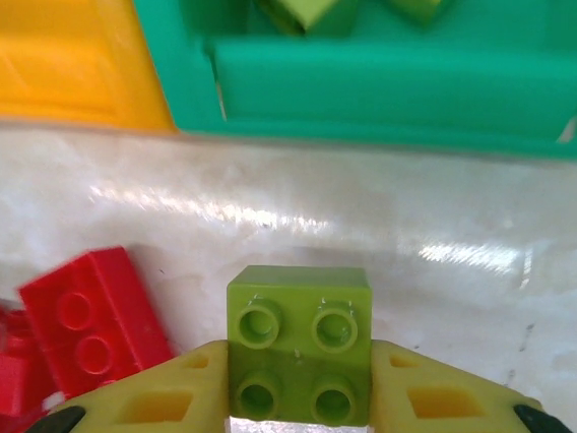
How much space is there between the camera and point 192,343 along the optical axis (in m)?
0.151

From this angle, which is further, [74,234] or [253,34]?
[74,234]

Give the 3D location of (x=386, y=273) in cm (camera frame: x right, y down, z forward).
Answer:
(3.4, 2.0, 13.9)

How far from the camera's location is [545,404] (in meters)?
0.132

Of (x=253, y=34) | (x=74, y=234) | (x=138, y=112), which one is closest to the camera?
(x=138, y=112)

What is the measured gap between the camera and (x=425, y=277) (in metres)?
0.137

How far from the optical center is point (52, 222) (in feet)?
0.524

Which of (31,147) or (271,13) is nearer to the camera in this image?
(271,13)

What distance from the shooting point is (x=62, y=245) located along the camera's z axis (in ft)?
0.522

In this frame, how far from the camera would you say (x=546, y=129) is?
99 mm

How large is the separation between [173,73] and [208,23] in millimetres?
16

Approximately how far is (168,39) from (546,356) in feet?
0.489

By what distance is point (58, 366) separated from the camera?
13.1cm

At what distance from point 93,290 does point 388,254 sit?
10.0 centimetres

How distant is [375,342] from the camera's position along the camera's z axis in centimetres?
8.8

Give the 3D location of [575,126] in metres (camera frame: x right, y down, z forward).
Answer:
(0.071, -0.022, 0.097)

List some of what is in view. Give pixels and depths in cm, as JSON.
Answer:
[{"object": "red brick", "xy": [94, 316], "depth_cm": 13.2}, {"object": "yellow-green brick", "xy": [299, 342], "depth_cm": 8.4}]

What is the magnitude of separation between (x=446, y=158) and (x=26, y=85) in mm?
134
